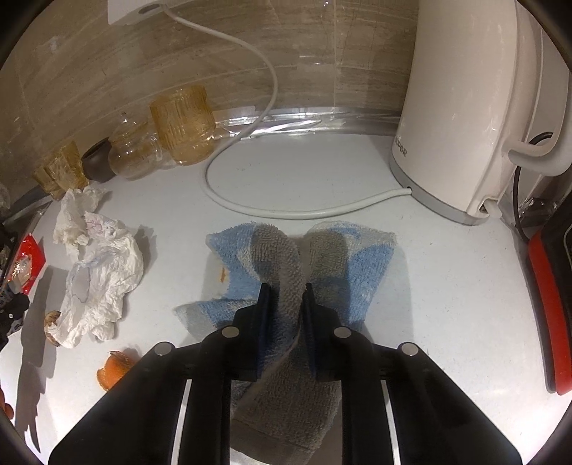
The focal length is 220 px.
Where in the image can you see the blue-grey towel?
(304, 257)

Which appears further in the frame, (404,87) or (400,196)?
(404,87)

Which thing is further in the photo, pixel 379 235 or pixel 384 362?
pixel 379 235

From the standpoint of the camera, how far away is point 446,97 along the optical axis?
112 mm

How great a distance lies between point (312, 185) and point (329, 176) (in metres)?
0.023

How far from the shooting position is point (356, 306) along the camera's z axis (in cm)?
12.3

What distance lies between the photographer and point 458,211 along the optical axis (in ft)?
0.515

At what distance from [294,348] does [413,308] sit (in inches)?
3.39

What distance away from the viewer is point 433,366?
0.054m

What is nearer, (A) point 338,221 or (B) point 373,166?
(A) point 338,221

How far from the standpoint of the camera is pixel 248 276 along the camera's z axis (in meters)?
0.124

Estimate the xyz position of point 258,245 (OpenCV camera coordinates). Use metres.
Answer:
(-0.015, 0.006, 0.121)

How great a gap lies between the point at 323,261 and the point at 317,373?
0.081 m

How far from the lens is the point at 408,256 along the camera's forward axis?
0.150 m

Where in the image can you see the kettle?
(465,107)

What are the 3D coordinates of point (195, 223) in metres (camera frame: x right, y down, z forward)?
(-0.080, -0.011, 0.185)

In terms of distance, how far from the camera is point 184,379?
6.2 cm

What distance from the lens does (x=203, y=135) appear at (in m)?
0.229

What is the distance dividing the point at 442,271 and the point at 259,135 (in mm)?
267
